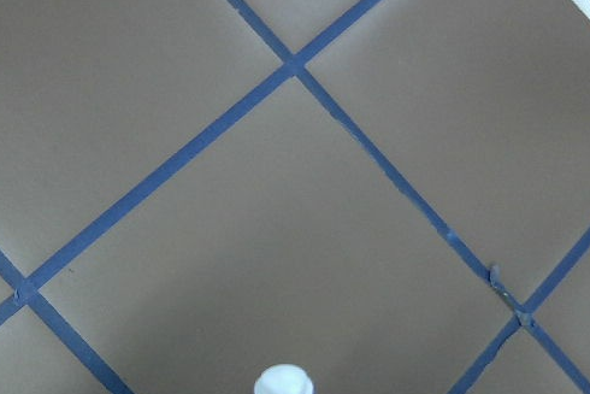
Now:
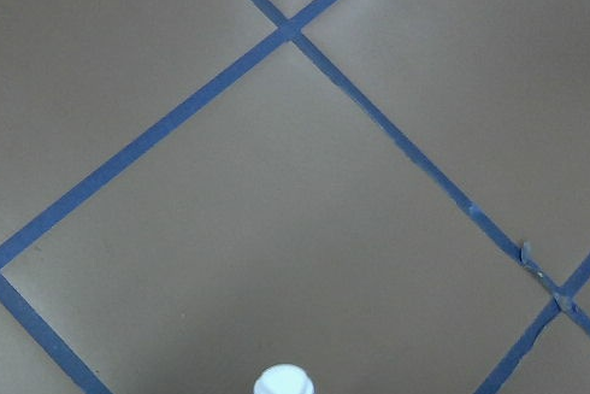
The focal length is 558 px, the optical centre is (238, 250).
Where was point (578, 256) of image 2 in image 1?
[539, 276]
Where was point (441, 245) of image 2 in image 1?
[421, 267]
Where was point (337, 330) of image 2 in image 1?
[330, 342]
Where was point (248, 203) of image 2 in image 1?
[255, 229]
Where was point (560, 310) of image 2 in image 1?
[520, 325]
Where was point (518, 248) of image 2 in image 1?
[488, 271]
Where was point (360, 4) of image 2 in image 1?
[359, 41]
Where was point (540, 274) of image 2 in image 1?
[505, 294]
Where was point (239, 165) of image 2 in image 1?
[247, 194]
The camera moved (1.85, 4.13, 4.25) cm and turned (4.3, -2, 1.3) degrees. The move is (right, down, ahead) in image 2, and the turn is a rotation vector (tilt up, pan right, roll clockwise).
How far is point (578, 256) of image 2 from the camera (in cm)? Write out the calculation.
Match in image 1: (539, 276)
Lens distortion: small
Without the rotation = (539, 276) rotated by (-4.3, 2, -1.3) degrees = (568, 312)
Parallax in y = 312 - 256 = 56 px
Pixels from centre = 312 - 250 = 62 px
Depth = (focal length * move down - pixels from centre * move ahead) / parallax = (558 * 4.13 - 62 * 4.25) / 56 = (2304.54 - 263.5) / 56 = 2041.04 / 56 = 36.4 cm
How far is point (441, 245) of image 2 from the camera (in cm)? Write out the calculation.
Match in image 1: (421, 267)
Lens distortion: small
Without the rotation = (421, 267) rotated by (-4.3, 2, -1.3) degrees = (445, 305)
Parallax in y = 305 - 245 = 60 px
Pixels from centre = 305 - 250 = 55 px
Depth = (focal length * move down - pixels from centre * move ahead) / parallax = (558 * 4.13 - 55 * 4.25) / 60 = (2304.54 - 233.75) / 60 = 2070.79 / 60 = 34.5 cm
